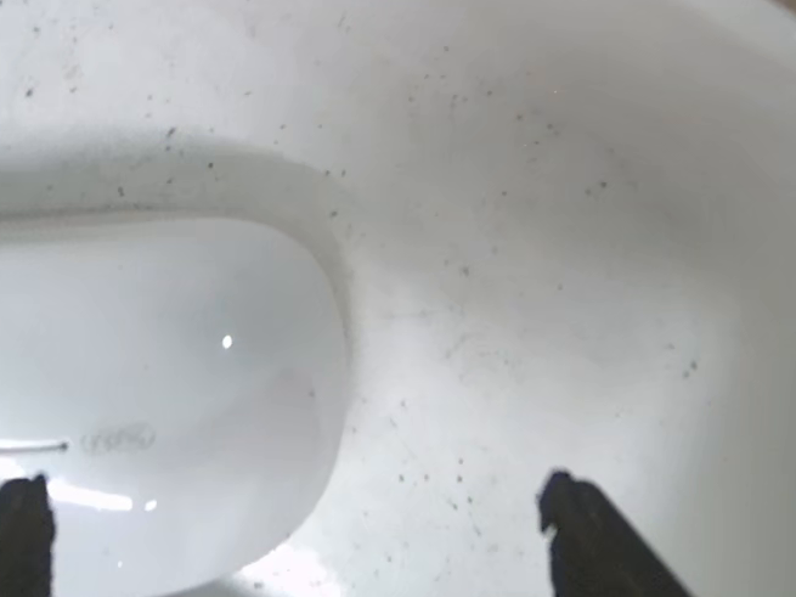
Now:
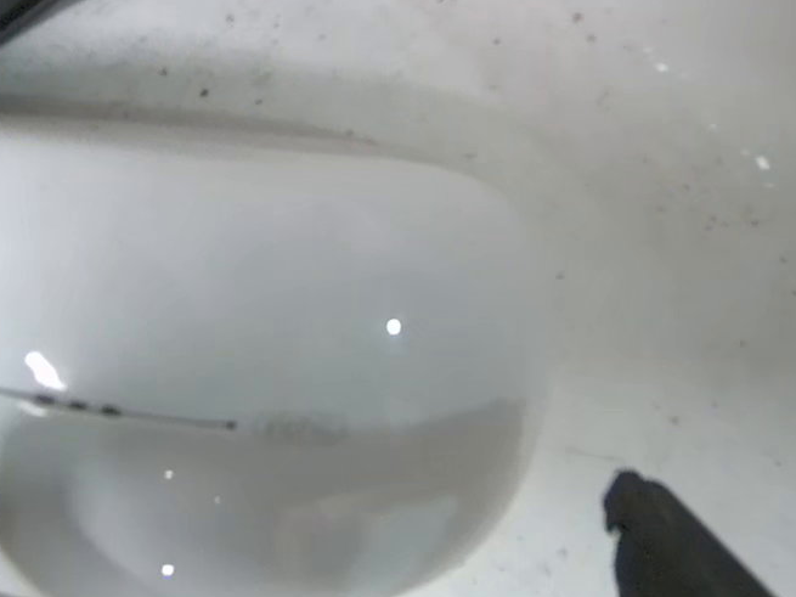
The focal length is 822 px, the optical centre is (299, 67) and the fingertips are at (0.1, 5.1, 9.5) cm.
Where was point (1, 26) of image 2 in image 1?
out of view
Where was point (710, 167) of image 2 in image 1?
[441, 55]
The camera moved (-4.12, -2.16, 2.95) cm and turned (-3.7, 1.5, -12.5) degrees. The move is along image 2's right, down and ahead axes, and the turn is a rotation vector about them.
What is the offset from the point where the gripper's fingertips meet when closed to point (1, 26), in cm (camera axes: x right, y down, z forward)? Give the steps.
In image 1: out of view, so can't triangulate
Depth ~ 10.5 cm
Right of the camera = (x - centre x) * depth / focal length = (1 - 299) * 10.5 / 822 = -3.8 cm
Down from the camera = (y - centre y) * depth / focal length = (26 - 67) * 10.5 / 822 = -0.5 cm
Offset = (right, down, depth) - fingertips = (-3.8, -0.5, 10.5) - (0.1, 5.1, 9.5) = (-3.9, -5.6, 1.0) cm
Would the fingertips close on that exact spot? no
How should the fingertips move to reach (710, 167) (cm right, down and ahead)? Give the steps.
In image 1: (441, 55)
Lens distortion: small
Without the rotation = (441, 55) rotated by (3.7, -1.5, 12.5) degrees = (424, 31)
Parallax in x = 424 - 710 = -286 px
Pixels from centre = 424 - 299 = 125 px
Depth = (focal length * move right - pixels from centre * move ahead) / parallax = (822 * (-4.12) - 125 * 2.95) / (-286) = (-3386.64 - 368.75) / (-286) = -3755.39 / (-286) = 13.1 cm
Right of the camera = (x - centre x) * depth / focal length = (710 - 299) * 13.1 / 822 = 6.5 cm
Down from the camera = (y - centre y) * depth / focal length = (167 - 67) * 13.1 / 822 = 1.6 cm
Offset = (right, down, depth) - fingertips = (6.5, 1.6, 13.1) - (0.1, 5.1, 9.5) = (6.4, -3.5, 3.6) cm
Would the fingertips close on that exact spot? no
